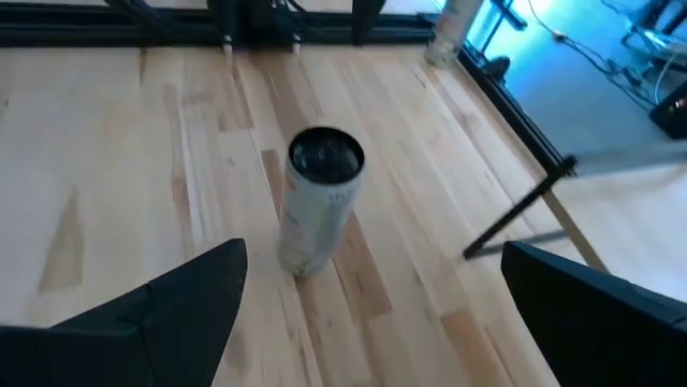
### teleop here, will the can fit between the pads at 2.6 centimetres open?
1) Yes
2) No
2

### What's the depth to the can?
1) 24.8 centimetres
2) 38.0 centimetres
1

